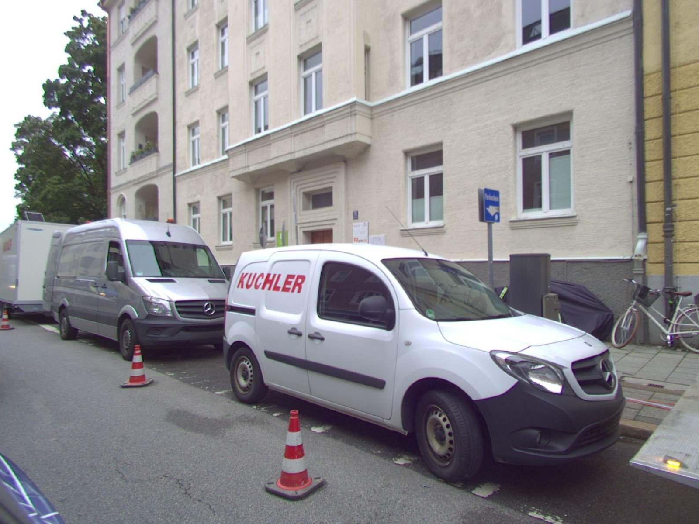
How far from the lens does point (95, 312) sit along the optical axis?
8.38 meters

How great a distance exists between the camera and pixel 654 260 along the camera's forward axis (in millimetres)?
7424

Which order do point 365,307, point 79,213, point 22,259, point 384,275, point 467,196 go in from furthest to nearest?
point 79,213, point 22,259, point 467,196, point 365,307, point 384,275

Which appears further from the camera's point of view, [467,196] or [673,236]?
[467,196]

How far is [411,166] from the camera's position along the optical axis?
11.5 meters

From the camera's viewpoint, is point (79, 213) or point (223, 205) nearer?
point (223, 205)

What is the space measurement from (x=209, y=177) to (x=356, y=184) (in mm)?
8991

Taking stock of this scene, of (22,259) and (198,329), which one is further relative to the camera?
(22,259)

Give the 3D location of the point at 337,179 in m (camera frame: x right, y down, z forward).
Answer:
(-0.36, -2.41, 13.12)

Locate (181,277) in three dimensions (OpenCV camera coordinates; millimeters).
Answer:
(-3006, 275, 7882)

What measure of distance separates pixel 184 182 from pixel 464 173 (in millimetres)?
14953

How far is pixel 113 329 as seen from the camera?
302 inches

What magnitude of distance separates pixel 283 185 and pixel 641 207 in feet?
35.2

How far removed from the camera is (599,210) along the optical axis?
8080 millimetres

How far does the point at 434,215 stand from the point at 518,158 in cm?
244

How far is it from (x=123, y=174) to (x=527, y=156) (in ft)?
80.9

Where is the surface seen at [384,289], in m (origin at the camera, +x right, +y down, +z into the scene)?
(0.29, 0.22, 3.61)

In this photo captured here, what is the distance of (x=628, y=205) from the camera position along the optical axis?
7.74 metres

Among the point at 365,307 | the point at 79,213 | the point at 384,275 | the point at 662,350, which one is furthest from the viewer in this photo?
the point at 79,213

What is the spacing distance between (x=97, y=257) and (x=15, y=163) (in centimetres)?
3800

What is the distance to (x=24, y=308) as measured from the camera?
12.5 metres

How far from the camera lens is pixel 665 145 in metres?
7.32

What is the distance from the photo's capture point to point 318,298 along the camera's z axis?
4.13 metres
